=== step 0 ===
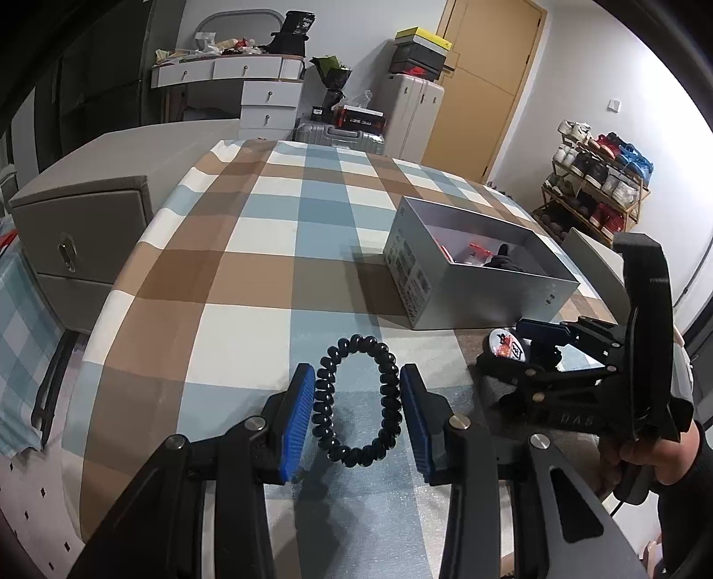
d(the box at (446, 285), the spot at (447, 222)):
10.3 cm
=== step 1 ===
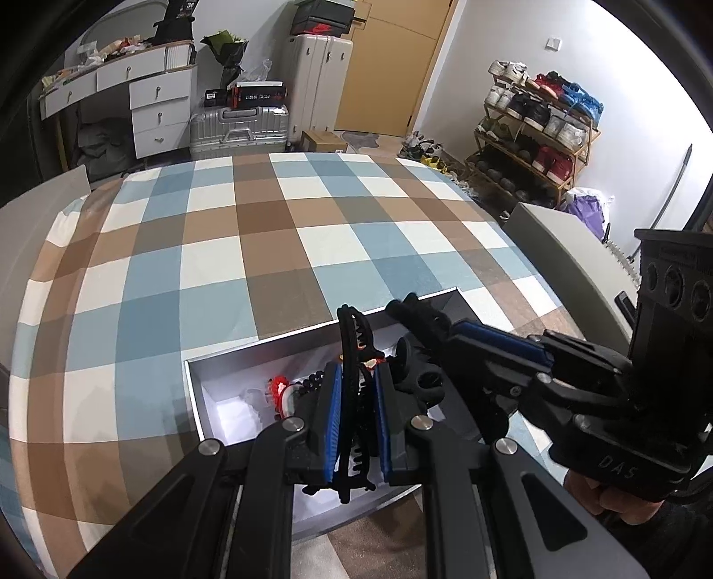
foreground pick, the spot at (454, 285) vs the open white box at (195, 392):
The open white box at (195, 392)
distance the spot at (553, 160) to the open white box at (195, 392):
154.5 cm
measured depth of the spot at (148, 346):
16.8 cm
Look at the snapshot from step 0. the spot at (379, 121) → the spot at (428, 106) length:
39.1 cm
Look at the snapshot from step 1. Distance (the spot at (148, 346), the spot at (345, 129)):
221.0 cm
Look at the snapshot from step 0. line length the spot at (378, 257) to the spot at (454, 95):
224.0 cm
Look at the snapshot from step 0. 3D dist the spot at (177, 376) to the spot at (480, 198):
59.6 cm
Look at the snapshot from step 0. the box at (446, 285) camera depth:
17.7 cm
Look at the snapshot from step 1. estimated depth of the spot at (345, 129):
186.0 cm
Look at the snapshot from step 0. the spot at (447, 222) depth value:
24.9 cm
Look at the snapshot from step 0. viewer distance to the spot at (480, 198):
51.5 cm
